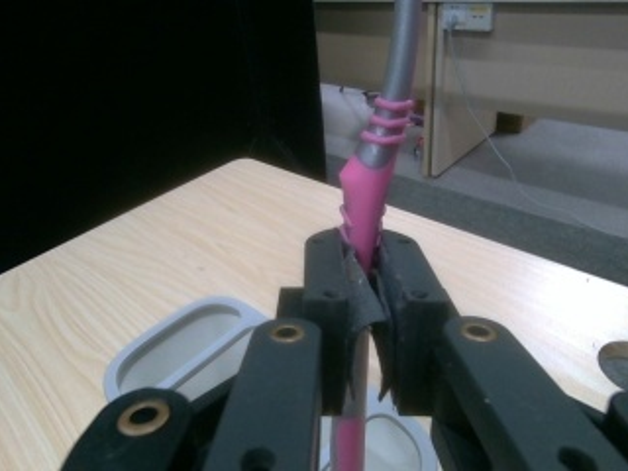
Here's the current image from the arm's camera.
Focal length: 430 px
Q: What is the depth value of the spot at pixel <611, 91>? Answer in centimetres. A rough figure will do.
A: 120 cm
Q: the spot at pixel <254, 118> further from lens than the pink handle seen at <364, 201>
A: Yes
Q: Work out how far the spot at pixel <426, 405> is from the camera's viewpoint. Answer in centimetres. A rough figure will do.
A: 8 cm
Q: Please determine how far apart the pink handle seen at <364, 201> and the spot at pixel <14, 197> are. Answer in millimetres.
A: 977 mm
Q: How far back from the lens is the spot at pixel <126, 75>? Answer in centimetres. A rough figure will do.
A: 95 cm
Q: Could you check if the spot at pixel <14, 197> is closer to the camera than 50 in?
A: Yes
